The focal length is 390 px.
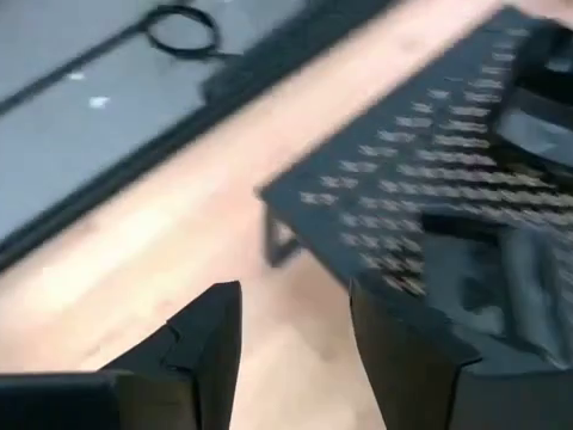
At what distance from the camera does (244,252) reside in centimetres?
36.6

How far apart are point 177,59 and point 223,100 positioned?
4.083 feet

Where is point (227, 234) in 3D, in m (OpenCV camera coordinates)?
(-0.058, 0.019, 0.371)

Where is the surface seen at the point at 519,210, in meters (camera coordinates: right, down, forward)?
(0.128, -0.002, 0.222)

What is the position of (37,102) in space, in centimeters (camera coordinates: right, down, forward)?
(-94.7, -43.0, 139.3)

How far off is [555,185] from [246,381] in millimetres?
261

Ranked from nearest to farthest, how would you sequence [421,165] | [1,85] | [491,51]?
[421,165], [491,51], [1,85]

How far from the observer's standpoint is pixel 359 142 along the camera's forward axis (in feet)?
0.758

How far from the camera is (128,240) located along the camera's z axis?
363 mm

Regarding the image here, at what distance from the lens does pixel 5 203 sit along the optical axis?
1.241m

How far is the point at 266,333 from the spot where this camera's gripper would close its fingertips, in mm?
245

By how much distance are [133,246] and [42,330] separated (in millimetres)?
108

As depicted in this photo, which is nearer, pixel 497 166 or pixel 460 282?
pixel 460 282

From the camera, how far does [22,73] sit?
142.3 centimetres

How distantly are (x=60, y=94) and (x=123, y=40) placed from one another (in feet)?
1.133

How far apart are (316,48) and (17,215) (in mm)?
1234

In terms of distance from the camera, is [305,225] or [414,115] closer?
[305,225]

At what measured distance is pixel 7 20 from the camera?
1.510 metres

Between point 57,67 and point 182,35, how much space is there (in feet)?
1.655

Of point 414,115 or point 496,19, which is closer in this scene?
point 414,115

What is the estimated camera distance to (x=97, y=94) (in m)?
1.415

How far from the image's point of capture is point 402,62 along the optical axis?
45.9 centimetres

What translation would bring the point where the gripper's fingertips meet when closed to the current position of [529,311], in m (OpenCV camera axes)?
(0.104, 0.022, 0.065)

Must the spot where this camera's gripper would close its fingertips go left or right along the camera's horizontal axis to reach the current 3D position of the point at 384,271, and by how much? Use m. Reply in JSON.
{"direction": "right", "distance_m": 0.049}

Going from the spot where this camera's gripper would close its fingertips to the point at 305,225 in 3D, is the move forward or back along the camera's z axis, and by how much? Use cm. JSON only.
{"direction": "forward", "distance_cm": 10.0}

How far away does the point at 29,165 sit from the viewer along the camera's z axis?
1298 millimetres

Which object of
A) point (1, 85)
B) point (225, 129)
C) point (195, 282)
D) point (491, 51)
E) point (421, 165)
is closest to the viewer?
point (421, 165)
